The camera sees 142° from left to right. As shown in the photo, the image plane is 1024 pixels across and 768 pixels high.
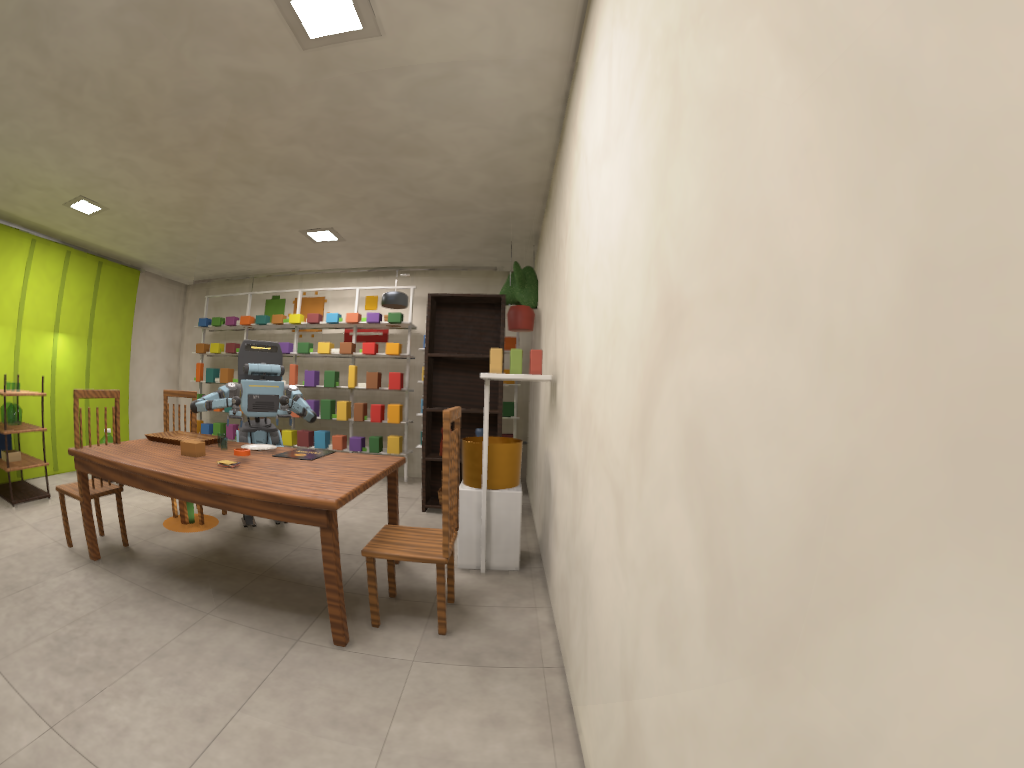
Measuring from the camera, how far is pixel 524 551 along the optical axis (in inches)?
122.38

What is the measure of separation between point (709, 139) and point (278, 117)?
272.6 cm

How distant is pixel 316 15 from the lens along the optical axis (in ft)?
4.02

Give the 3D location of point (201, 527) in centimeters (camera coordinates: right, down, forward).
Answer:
(-268.5, 124.1, 271.9)

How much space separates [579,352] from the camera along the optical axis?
172.9 cm

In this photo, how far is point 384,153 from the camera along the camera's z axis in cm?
263.8

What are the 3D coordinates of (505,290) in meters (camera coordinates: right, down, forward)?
(-0.073, -1.049, 4.559)

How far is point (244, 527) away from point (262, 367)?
1.42 m

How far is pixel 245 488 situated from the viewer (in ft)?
5.17

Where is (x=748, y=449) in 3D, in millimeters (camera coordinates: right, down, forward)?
(290, 80, 446)

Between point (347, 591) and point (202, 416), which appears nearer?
point (347, 591)

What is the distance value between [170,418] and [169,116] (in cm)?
584.3

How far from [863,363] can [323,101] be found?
2.80 metres

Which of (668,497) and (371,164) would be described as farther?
(371,164)

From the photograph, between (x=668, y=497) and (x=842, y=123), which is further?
(x=668, y=497)

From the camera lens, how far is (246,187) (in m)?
2.86

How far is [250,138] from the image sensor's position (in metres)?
2.16

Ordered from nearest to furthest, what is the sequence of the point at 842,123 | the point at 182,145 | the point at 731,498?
1. the point at 842,123
2. the point at 731,498
3. the point at 182,145

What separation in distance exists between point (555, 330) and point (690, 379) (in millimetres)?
2070

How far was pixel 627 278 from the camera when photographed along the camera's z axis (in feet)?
3.31

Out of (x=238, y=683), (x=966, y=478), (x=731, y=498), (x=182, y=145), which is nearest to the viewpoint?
(x=966, y=478)

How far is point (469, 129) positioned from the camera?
2.38m

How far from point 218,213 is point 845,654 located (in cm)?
492.6
